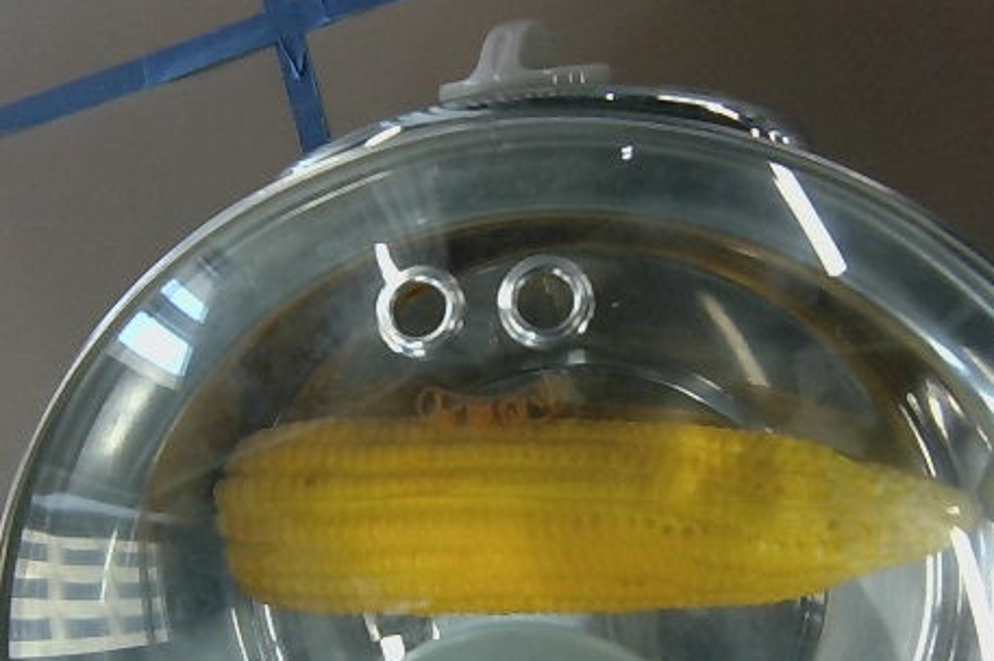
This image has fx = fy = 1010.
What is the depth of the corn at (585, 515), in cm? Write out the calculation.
Actual span ≈ 17.7 cm
Opposite edges: (218, 515), (975, 515)
Apparent span = 975 - 218 = 757 px
Distance from the camera = focal length * actual span / apparent span = 1010 * 17.7 / 757 = 23.6 cm
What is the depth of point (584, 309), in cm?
24.3
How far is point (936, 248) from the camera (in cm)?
17.3
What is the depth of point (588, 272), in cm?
23.2
